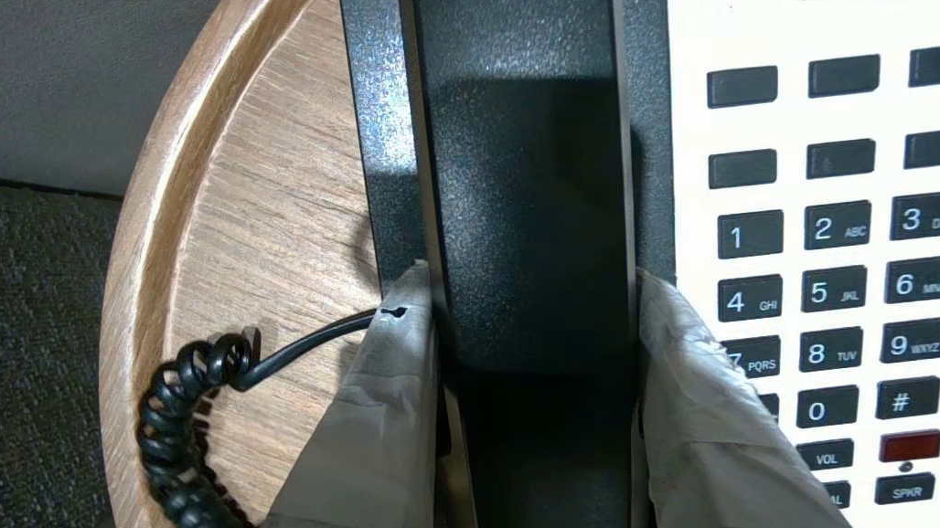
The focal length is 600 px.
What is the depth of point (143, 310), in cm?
18.6
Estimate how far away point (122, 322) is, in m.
0.186
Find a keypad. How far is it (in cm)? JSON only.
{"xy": [842, 290], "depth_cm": 14.4}
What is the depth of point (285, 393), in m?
0.193
